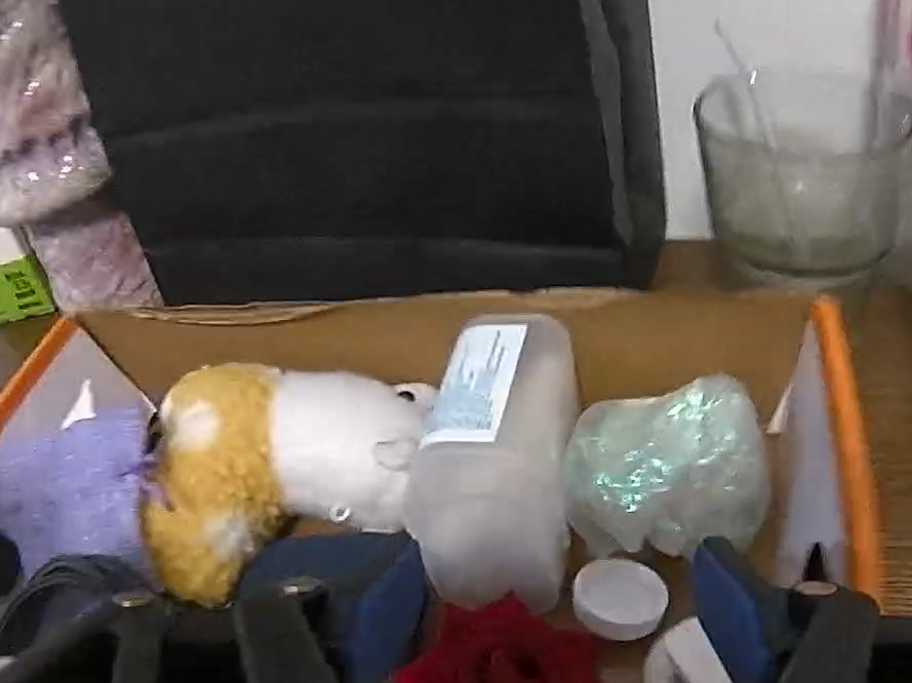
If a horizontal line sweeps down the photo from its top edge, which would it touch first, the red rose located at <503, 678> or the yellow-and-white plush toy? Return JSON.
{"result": "the yellow-and-white plush toy"}

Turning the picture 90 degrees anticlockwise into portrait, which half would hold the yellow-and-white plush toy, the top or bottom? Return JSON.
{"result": "bottom"}

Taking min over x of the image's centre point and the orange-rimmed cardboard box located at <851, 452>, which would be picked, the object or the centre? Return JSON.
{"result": "the centre"}

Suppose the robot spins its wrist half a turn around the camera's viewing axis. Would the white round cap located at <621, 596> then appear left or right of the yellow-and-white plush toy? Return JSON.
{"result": "left"}

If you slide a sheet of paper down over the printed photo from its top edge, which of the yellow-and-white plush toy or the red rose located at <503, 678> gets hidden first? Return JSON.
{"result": "the yellow-and-white plush toy"}

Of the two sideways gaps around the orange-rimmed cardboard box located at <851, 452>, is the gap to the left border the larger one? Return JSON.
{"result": "yes"}

